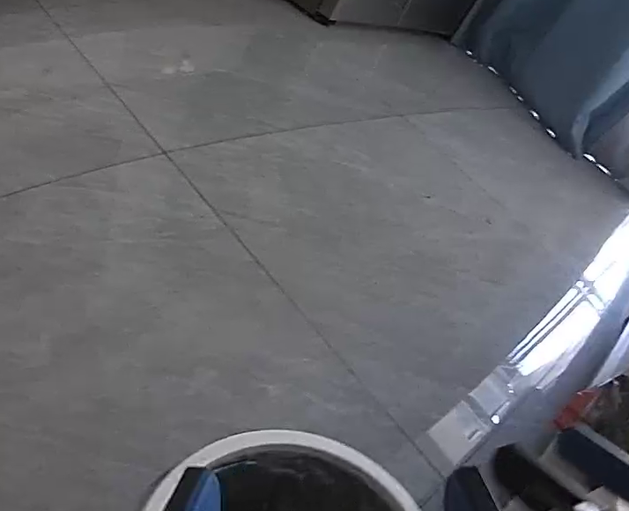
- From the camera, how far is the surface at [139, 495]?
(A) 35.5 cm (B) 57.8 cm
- B
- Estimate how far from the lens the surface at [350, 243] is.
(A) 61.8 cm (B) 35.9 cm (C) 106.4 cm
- C
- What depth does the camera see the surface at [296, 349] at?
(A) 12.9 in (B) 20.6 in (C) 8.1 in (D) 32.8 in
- D
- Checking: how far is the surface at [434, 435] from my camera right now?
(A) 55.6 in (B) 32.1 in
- B
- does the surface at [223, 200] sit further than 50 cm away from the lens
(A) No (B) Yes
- B
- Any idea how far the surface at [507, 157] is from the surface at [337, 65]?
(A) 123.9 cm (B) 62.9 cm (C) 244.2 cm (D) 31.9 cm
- B
